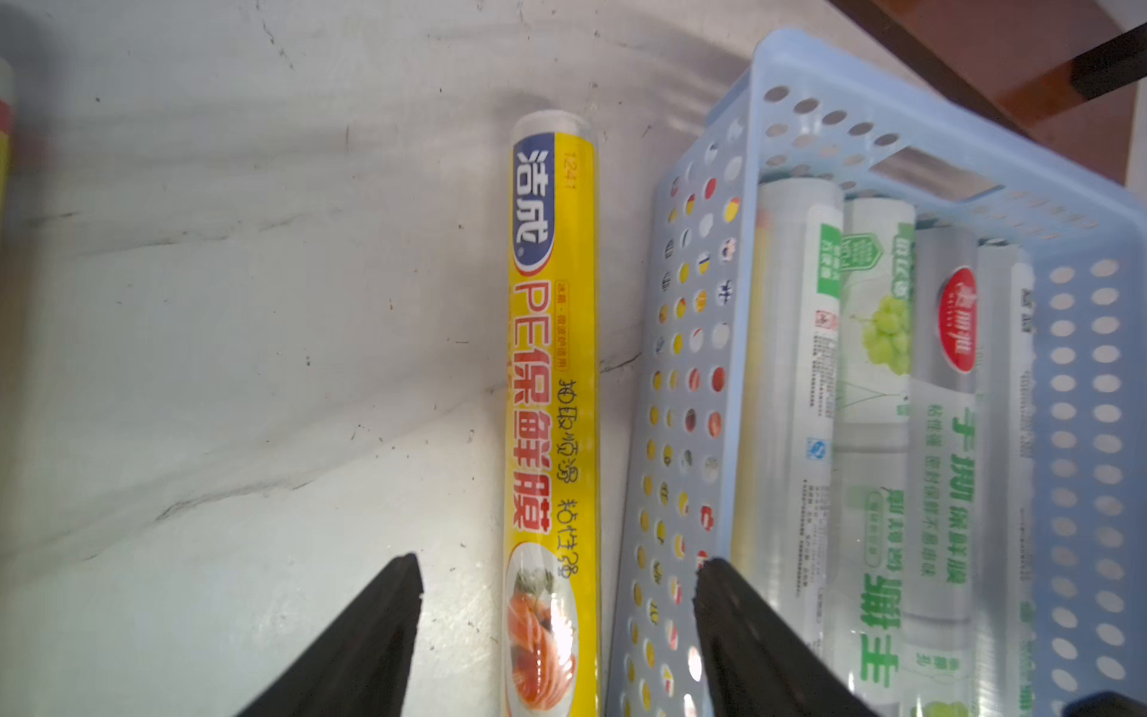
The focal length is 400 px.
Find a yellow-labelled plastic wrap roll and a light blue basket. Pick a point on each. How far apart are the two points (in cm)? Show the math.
Yellow-labelled plastic wrap roll: pixel (551, 601), depth: about 16.0 cm
Light blue basket: pixel (814, 115), depth: about 15.9 cm
Difference across the image: about 20.8 cm
Depth difference = 16.0 - 15.9 = 0.1 cm
Total distance = sqrt(difference across the image^2 + depth difference^2) = sqrt(20.8^2 + 0.1^2) = 20.8 cm
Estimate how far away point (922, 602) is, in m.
0.198
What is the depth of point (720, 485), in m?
0.133
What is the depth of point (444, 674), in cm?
17.5
